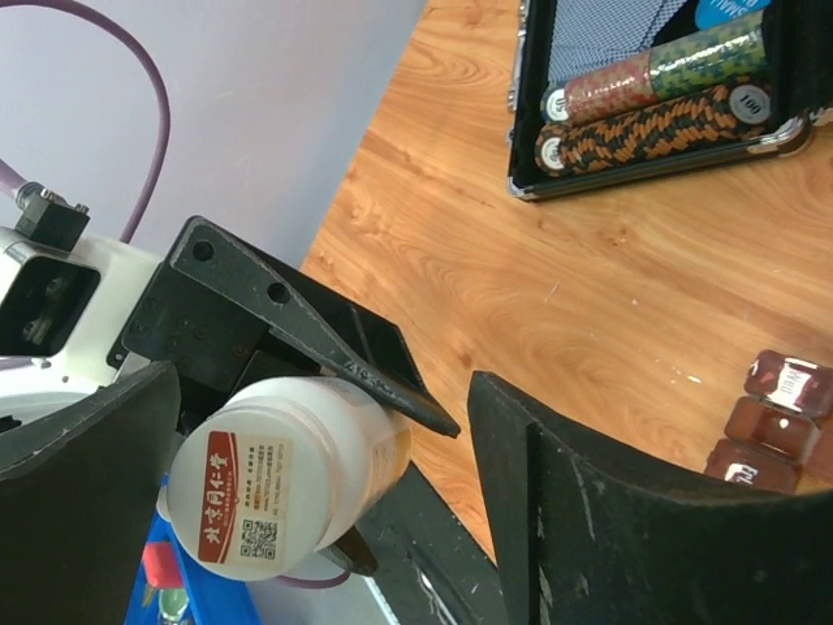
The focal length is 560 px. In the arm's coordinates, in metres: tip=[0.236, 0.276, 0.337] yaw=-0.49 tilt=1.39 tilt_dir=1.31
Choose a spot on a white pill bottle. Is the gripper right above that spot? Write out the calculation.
White pill bottle: pixel (293, 458)
Spot straight below the gripper: (747, 469)
Offset right in the picture: about -0.001 m
Offset up in the picture: about -0.022 m
Picture right, in the arm's axes = (cos(yaw), sin(yaw)) = (cos(-0.49), sin(-0.49)) = (0.882, -0.471)
Picture up, in the arm's axes = (-sin(yaw), cos(yaw)) = (0.471, 0.882)
Move = offset right * picture right + offset up * picture up = -0.001 * (0.882, -0.471) + (-0.022) * (0.471, 0.882) = (-0.011, -0.019) m
New position = tip + move = (0.236, 0.276) + (-0.011, -0.019) = (0.225, 0.257) m
Distance to move = sqrt((-0.011)^2 + (-0.019)^2) = 0.022 m
Lined up (within 0.02 m)? 0.022 >= 0.02, so no
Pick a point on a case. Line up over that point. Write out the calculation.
Case: pixel (829, 38)
Spot straight below the gripper: (747, 469)
Offset right in the picture: about 0.112 m
Offset up in the picture: about 0.223 m
Picture right, in the arm's axes = (cos(yaw), sin(yaw)) = (cos(-0.49), sin(-0.49)) = (0.882, -0.471)
Picture up, in the arm's axes = (-sin(yaw), cos(yaw)) = (0.471, 0.882)
Move = offset right * picture right + offset up * picture up = 0.112 * (0.882, -0.471) + 0.223 * (0.471, 0.882) = (0.204, 0.144) m
New position = tip + move = (0.236, 0.276) + (0.204, 0.144) = (0.440, 0.420) m
Distance to move = sqrt(0.204^2 + 0.144^2) = 0.250 m
Lined up before moving (within 0.02 m)? 0.250 >= 0.02, so no
